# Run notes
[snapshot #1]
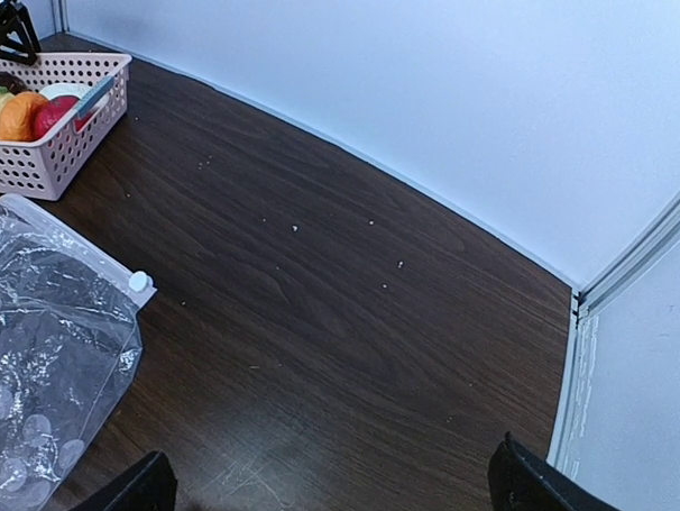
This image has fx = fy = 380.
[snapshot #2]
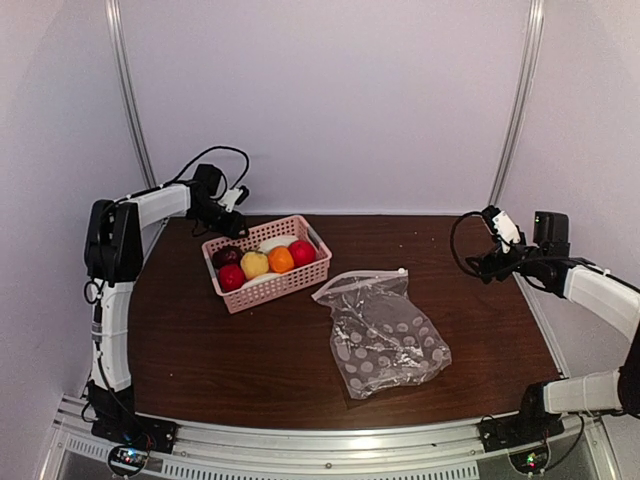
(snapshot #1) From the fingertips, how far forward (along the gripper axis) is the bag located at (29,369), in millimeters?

About 116 mm

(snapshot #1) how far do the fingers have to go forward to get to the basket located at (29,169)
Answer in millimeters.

About 242 mm

